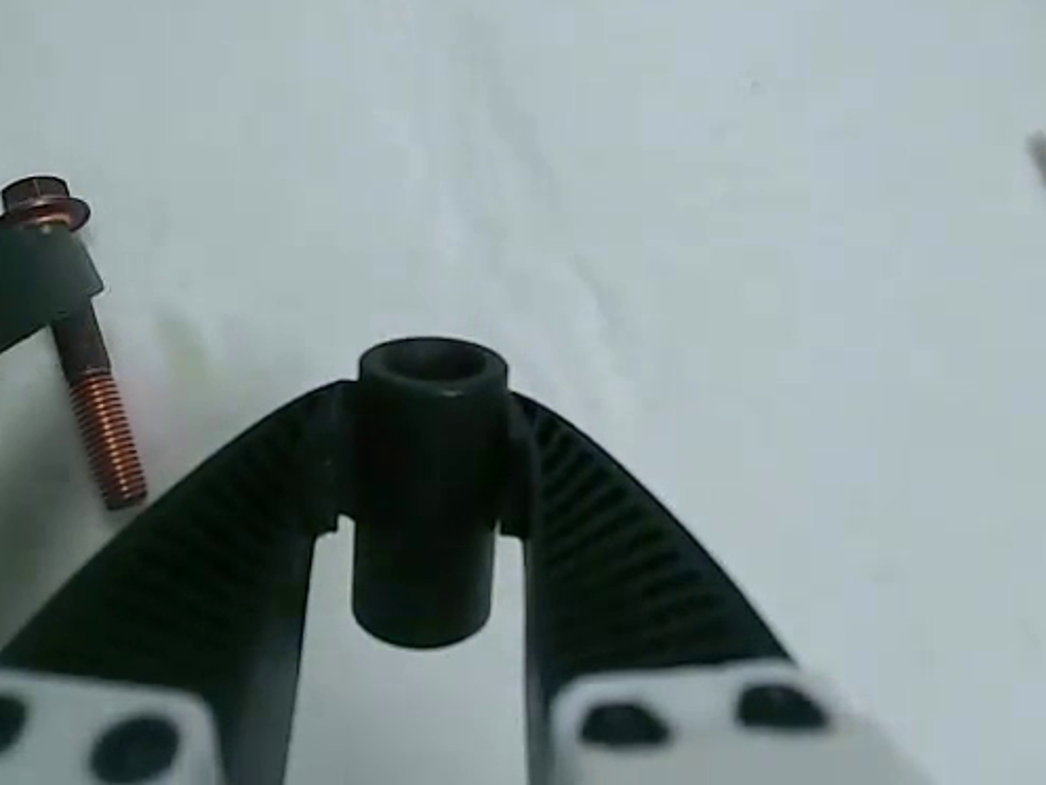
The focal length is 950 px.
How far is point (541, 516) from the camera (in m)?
0.106
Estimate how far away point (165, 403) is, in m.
0.201
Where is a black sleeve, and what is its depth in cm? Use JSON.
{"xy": [430, 501], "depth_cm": 12.1}
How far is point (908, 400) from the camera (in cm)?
18.3
